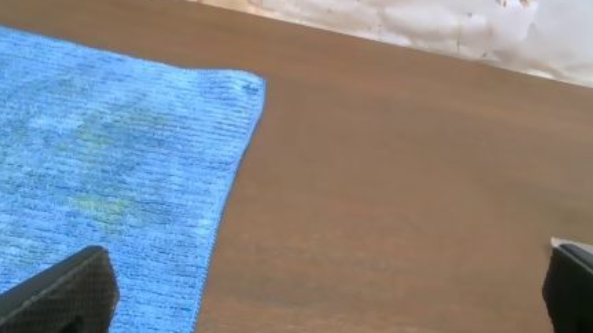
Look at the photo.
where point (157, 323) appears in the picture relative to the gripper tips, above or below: below
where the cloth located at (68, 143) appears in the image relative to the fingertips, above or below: above
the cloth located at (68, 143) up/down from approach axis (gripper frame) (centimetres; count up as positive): -10
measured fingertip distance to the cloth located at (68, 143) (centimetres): 30
